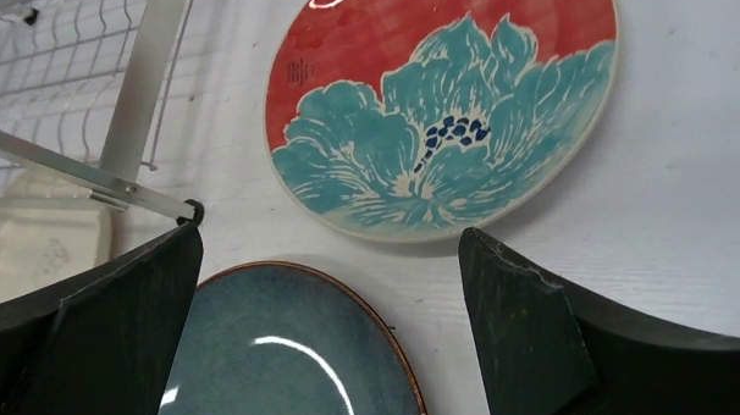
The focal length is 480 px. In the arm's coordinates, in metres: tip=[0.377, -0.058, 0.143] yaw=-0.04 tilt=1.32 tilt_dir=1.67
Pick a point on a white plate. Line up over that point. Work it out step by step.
White plate: pixel (25, 250)
Going straight down, the gripper lands at: (455, 300)
Gap right in the picture ≈ -0.415 m
Gap up in the picture ≈ 0.074 m
Picture right, in the arm's axes = (cos(yaw), sin(yaw)) = (cos(-0.04), sin(-0.04)) = (0.999, -0.040)
Picture up, in the arm's axes = (-sin(yaw), cos(yaw)) = (0.040, 0.999)
Move = gap right × picture right + gap up × picture up = -0.415 × (0.999, -0.040) + 0.074 × (0.040, 0.999) = (-0.412, 0.091) m
Goal = tip + move = (0.377, -0.058) + (-0.412, 0.091) = (-0.035, 0.033) m
Length of the move = √((-0.412)² + 0.091²) = 0.422 m
Already lined up (within 0.02 m)? 0.422 ≥ 0.02, so no
